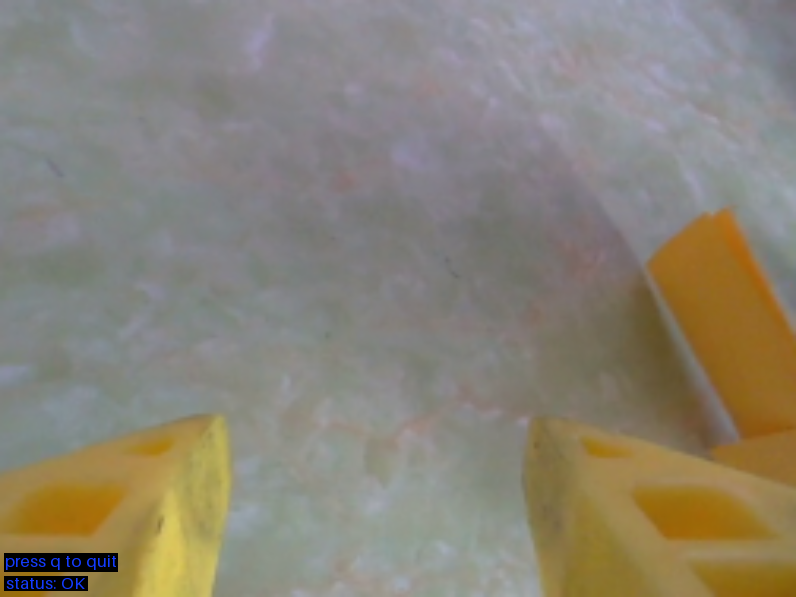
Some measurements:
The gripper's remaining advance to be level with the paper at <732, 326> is 19.6 cm.
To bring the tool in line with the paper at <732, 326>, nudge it right.
